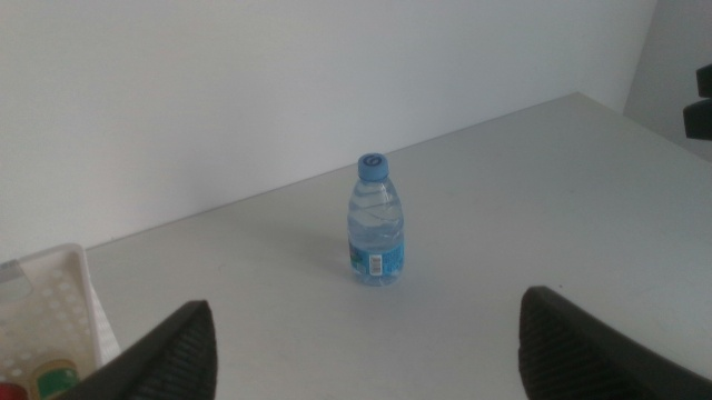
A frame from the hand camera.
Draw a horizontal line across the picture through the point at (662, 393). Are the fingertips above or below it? above
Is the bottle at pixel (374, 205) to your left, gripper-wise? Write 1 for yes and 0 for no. 0
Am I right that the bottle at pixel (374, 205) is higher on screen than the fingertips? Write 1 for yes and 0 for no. 1
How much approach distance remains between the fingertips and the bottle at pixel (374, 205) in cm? 39.2
